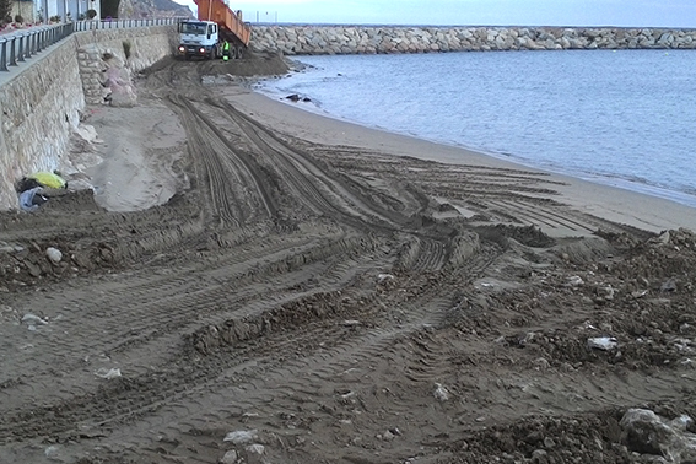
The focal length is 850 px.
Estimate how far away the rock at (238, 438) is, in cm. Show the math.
Edges: (223, 439), (257, 436)
Real span ≈ 23.3 cm
Span in pixels = √((257 - 223)² + (439 - 436)²) = 34 px
Distance = focal length × real span / span in pixels = 850 × 23.3 / 34 = 582.5 cm
